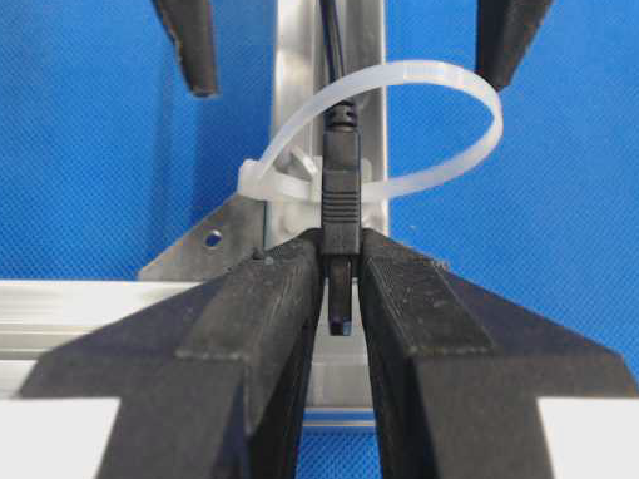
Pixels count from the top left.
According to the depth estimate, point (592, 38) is 0.242 m from the camera.
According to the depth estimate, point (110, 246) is 0.211 m from the camera.
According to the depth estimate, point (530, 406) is 0.070 m from the camera.
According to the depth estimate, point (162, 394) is 0.073 m from the camera.
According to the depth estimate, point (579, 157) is 0.225 m from the camera.
